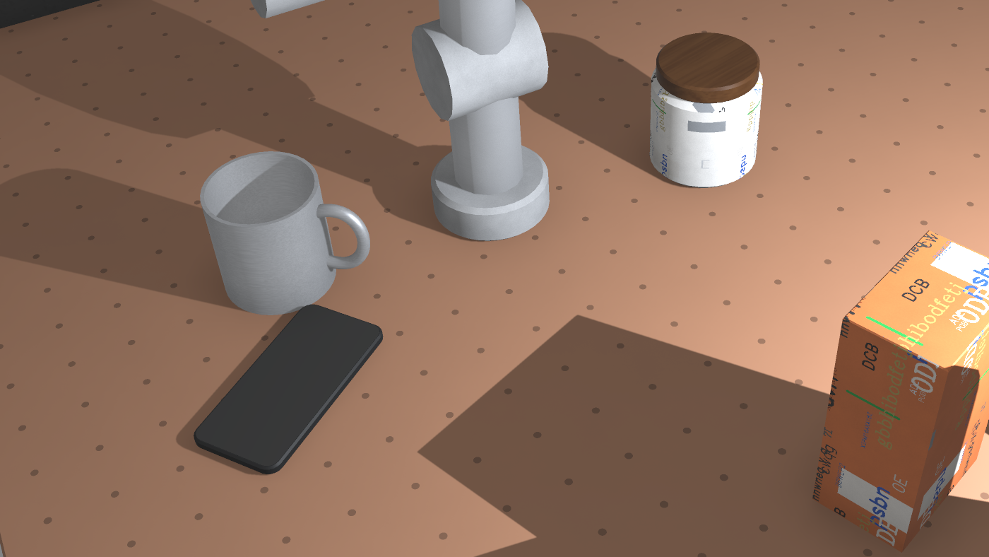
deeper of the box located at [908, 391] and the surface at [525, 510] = The surface at [525, 510].
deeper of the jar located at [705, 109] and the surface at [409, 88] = The surface at [409, 88].
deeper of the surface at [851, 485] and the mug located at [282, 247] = The mug located at [282, 247].
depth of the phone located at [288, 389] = 940 mm.
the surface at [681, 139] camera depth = 1053 mm.
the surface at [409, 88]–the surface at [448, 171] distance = 180 mm.
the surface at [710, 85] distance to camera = 1020 mm.
